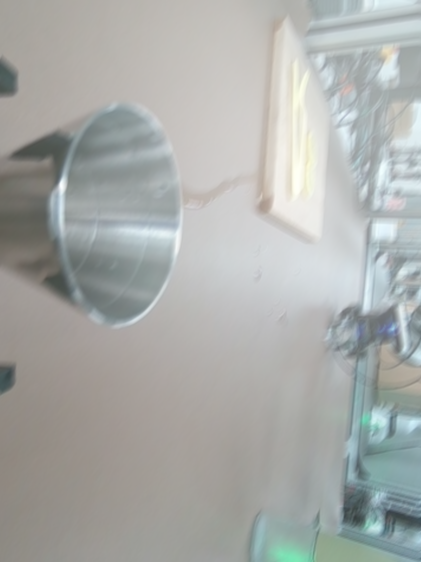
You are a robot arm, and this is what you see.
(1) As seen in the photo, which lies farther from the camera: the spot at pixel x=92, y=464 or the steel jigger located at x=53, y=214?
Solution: spot at pixel x=92, y=464
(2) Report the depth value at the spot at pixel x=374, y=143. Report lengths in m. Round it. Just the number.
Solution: 1.48
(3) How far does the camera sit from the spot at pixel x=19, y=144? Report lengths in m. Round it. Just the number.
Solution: 0.21
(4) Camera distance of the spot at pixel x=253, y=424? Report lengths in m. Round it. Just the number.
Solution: 0.62
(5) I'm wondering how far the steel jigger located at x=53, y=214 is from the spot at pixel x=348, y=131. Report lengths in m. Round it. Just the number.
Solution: 1.26
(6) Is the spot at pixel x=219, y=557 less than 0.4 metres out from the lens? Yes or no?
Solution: no
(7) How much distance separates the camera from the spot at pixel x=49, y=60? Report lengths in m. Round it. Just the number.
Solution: 0.22
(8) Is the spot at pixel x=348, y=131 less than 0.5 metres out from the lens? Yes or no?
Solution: no
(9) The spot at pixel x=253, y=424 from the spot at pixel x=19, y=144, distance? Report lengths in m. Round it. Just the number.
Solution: 0.50
